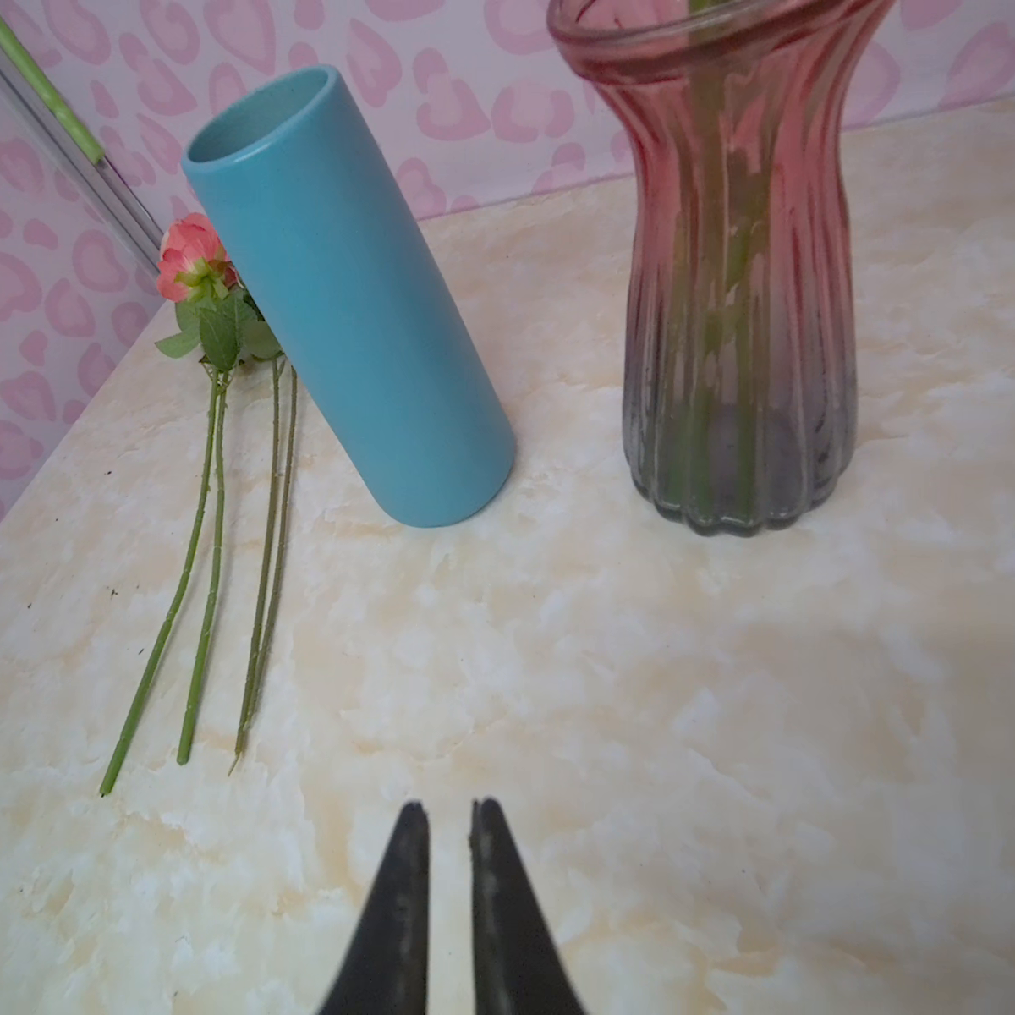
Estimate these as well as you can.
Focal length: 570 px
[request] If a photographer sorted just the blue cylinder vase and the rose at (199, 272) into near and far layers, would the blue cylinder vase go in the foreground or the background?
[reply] The foreground.
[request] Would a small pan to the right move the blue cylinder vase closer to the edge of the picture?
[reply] Yes.
